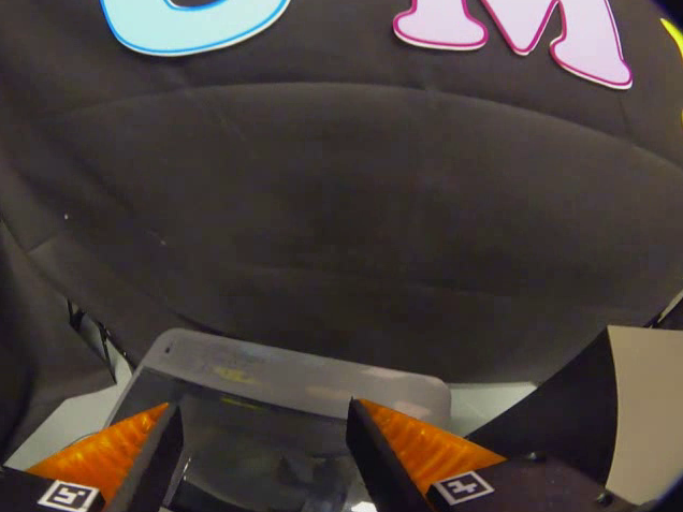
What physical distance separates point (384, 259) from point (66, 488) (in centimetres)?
56.2

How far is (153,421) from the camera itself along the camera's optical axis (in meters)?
0.112

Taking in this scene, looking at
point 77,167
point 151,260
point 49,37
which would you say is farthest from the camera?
point 151,260

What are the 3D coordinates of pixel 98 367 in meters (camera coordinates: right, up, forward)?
(-0.777, -0.427, 0.896)

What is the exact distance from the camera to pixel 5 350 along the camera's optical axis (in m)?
0.610

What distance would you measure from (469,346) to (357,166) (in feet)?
1.730

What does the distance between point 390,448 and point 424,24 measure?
1.488ft

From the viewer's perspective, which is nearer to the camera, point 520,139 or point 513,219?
point 520,139

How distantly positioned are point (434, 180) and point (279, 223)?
25.6 cm

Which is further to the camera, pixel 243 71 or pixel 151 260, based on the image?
pixel 151 260

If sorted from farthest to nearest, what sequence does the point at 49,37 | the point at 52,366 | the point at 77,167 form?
1. the point at 52,366
2. the point at 77,167
3. the point at 49,37

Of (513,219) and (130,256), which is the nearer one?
(513,219)

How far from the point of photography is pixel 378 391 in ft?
1.017

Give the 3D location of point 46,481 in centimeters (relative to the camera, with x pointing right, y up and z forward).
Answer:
(-7.3, -7.1, 4.8)

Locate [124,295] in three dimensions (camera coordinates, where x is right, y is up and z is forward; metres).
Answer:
(-0.573, -0.121, 0.802)

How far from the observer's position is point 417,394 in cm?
30.3

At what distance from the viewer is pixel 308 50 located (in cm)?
36.3

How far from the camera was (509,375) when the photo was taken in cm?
81.4

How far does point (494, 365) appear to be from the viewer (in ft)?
2.583

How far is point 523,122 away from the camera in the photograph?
1.275ft

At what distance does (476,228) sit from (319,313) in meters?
0.378

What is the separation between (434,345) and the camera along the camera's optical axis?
753 millimetres

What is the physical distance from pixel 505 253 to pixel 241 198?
17.41 inches
